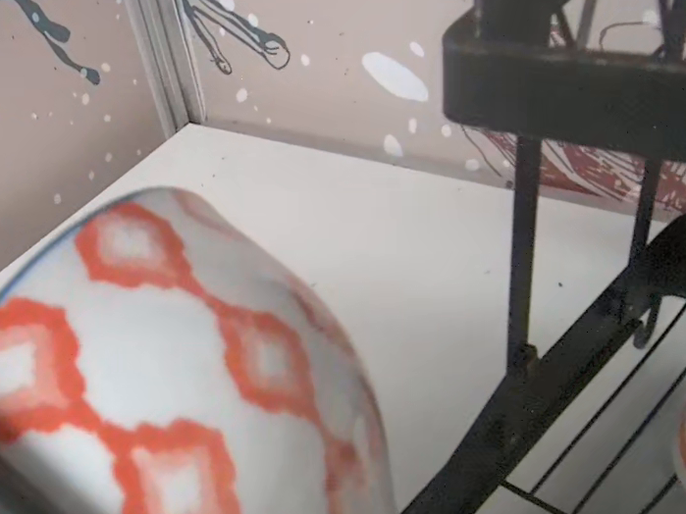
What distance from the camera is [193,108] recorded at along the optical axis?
2.611 ft

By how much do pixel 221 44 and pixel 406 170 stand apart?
0.255m

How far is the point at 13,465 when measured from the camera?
6.1cm

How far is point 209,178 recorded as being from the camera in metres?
0.663

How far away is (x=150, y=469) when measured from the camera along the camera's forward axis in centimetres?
6.7

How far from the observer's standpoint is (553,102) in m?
0.166

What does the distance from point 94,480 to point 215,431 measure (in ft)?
0.048

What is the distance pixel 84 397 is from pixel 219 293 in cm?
2.2

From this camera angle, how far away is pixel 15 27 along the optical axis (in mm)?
626

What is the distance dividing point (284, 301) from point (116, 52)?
2.349 feet

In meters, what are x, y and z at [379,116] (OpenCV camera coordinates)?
(0.022, -0.116, 0.666)

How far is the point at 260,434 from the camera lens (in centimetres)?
7.6

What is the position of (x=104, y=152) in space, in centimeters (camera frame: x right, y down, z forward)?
(-27.2, -11.7, 74.4)

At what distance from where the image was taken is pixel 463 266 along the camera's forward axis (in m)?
0.511

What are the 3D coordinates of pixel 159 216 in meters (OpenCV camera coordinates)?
(-0.024, -0.005, 0.086)

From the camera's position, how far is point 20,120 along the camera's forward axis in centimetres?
65.0
